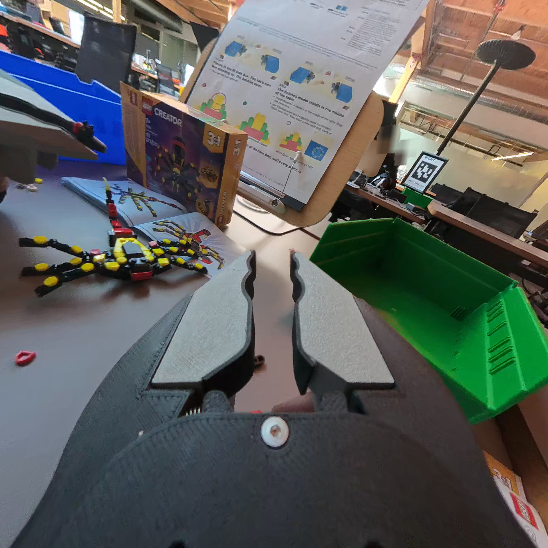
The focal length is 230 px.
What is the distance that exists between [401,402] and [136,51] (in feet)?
22.09

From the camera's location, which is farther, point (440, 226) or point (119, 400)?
point (440, 226)

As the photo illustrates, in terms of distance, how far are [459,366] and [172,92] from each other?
547.5 centimetres

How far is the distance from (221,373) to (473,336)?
0.39 meters

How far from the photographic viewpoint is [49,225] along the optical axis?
9.82 inches

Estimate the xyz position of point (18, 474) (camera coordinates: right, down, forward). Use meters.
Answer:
(-0.121, 0.095, 0.109)

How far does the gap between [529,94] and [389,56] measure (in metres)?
7.00

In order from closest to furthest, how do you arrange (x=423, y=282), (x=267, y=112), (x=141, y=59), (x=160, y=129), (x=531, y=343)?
(x=531, y=343), (x=160, y=129), (x=267, y=112), (x=423, y=282), (x=141, y=59)

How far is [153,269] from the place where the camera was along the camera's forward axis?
23.4 centimetres

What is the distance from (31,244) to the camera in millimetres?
187

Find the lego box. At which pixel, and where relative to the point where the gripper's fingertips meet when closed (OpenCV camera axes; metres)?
(180,160), offset (-0.136, -0.152, 0.185)

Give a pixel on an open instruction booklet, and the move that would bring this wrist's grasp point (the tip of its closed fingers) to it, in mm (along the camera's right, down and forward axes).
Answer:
[189, 234], offset (-118, -42, 171)

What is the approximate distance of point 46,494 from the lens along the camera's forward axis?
4.5 centimetres

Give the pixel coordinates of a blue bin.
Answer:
(74, 94)

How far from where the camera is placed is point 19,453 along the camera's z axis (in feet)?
0.37

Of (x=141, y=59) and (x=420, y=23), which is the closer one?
(x=420, y=23)

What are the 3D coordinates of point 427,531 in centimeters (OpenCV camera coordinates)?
(2.5, 4.2, 3.8)

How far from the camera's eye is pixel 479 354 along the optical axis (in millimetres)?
261

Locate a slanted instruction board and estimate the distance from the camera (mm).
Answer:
(290, 88), 374 mm

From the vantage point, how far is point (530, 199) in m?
4.91

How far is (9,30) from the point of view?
9.093 ft
